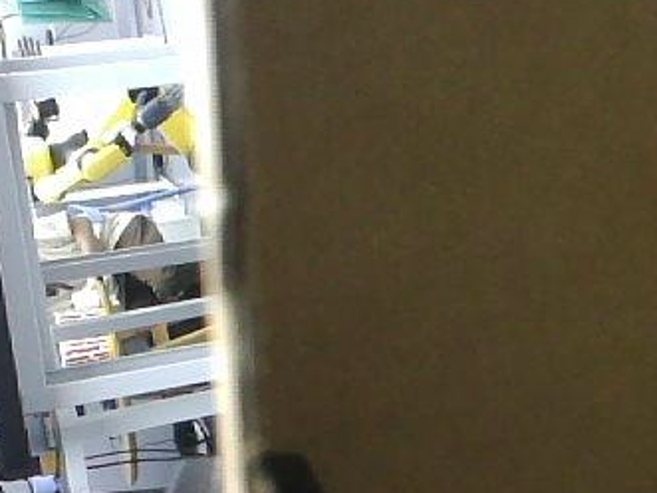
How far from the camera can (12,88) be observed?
2.062 m

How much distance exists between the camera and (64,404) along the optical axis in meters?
2.346

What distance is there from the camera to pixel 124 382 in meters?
2.393

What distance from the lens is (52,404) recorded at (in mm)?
2280
